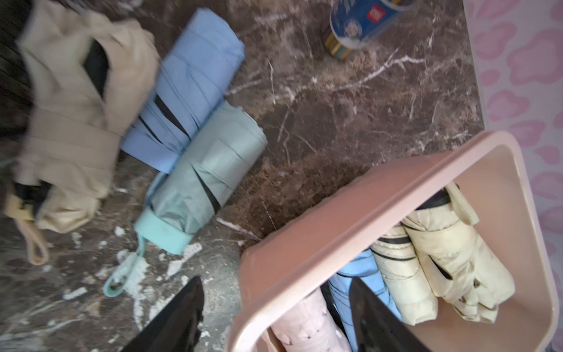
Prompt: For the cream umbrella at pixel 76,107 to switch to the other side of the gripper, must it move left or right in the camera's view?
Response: right

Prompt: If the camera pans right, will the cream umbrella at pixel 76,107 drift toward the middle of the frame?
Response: no

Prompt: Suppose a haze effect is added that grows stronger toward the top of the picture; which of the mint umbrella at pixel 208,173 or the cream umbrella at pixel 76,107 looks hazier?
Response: the cream umbrella

